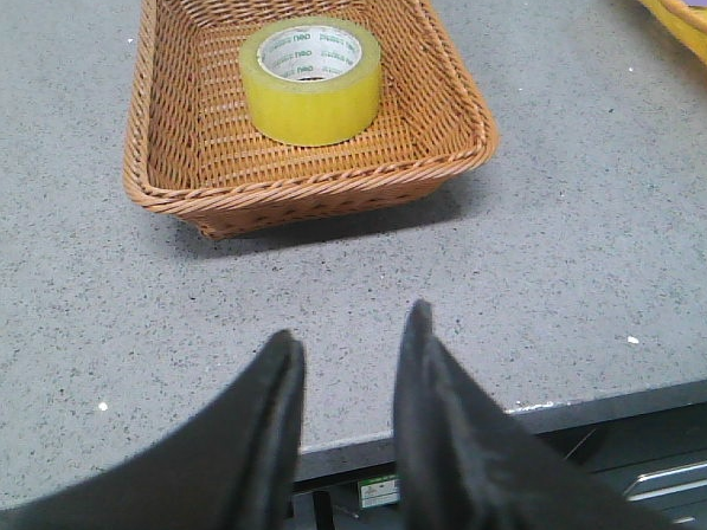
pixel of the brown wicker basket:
(169, 162)
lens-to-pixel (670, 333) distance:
14.0in
